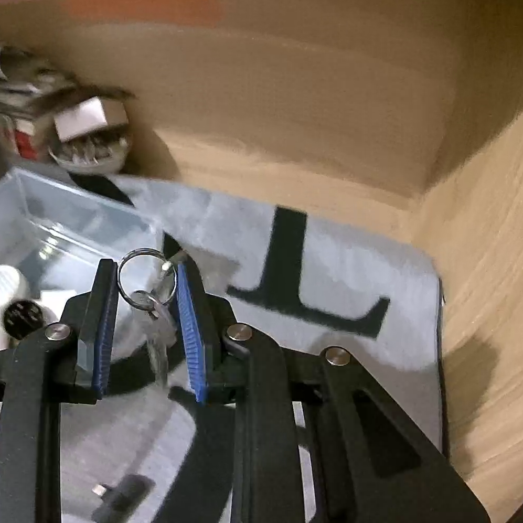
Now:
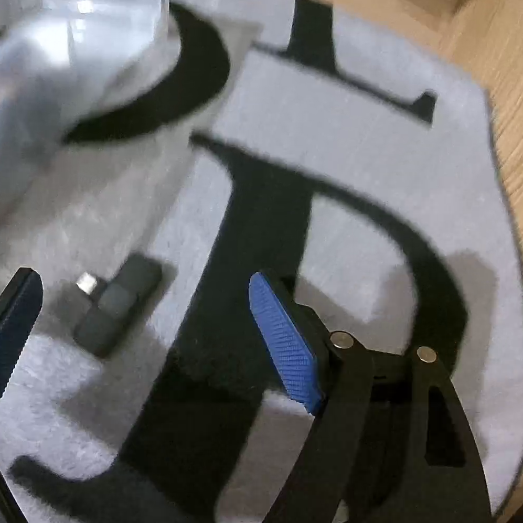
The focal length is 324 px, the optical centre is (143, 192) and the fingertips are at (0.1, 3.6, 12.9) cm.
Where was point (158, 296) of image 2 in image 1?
[143, 497]
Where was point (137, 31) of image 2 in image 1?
[132, 280]
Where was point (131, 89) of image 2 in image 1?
[126, 346]
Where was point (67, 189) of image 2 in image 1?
[83, 427]
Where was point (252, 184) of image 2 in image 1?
[208, 429]
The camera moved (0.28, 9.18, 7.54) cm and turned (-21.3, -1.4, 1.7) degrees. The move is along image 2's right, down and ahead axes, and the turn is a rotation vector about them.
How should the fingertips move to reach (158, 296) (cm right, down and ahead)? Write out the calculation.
Match in image 1: (143, 497)
Lens distortion: too large to triangulate
Estimated depth ≈ 12.4 cm
Right of the camera = (x - centre x) × depth / focal length = (158 - 143) × 12.4 / 324 = 0.6 cm
Down from the camera = (y - centre y) × depth / focal length = (296 - 192) × 12.4 / 324 = 4.0 cm
From the fingertips = (right, down, depth) - fingertips = (0.6, 4.0, 12.4) - (0.1, 3.6, 12.9) = (0.5, 0.4, -0.5) cm
Is that point where the fingertips would close? yes
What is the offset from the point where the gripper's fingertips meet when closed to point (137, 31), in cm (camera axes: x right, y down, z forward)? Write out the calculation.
Match in image 1: (132, 280)
Lens distortion: too large to triangulate
Estimated depth ≈ 20.2 cm
Right of the camera ≈ -0.5 cm
Down from the camera ≈ -10.9 cm
From the fingertips = (right, down, depth) - fingertips = (-0.5, -10.9, 20.2) - (0.1, 3.6, 12.9) = (-0.6, -14.5, 7.3) cm
Is that point where the fingertips would close? no
